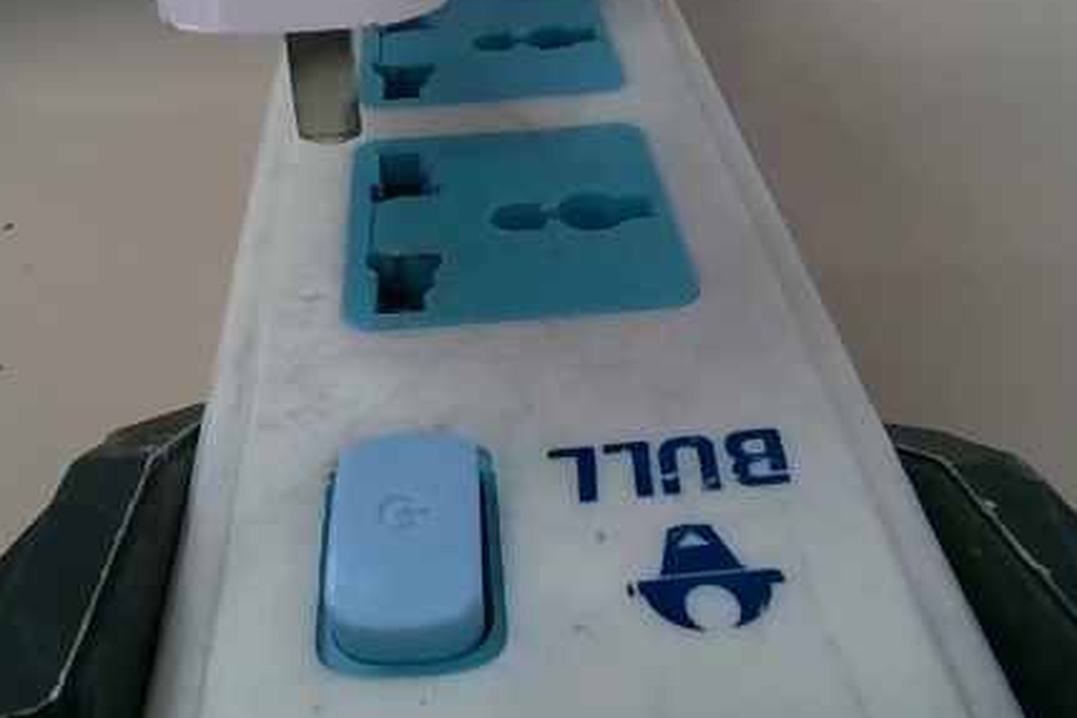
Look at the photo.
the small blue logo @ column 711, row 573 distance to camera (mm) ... 67
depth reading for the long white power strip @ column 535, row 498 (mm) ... 73
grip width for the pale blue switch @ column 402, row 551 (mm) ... 11
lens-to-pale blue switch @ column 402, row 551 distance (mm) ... 68
